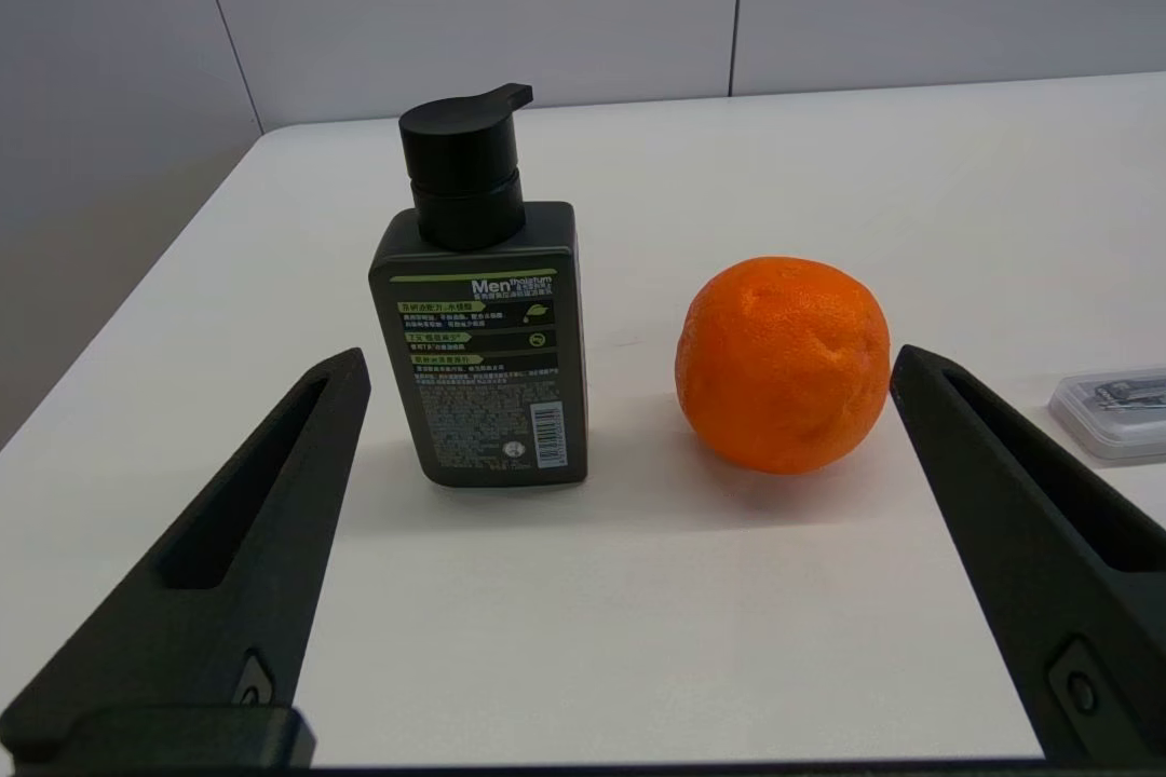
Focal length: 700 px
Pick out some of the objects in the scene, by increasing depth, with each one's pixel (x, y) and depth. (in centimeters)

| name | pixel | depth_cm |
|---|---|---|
| black pump bottle | [474, 286] | 21.1 |
| orange fruit | [783, 364] | 22.6 |

